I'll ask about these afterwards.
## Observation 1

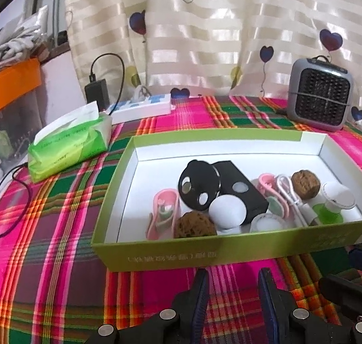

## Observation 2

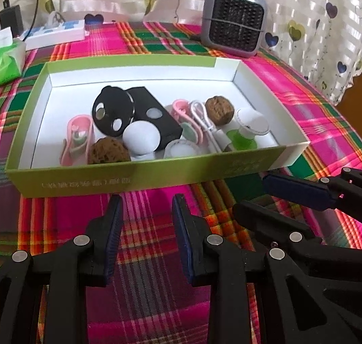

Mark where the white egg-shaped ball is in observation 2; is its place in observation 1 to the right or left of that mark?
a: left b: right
b
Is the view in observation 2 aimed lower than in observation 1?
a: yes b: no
a
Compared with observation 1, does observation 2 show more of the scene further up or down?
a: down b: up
a
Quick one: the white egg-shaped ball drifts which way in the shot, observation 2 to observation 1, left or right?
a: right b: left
a
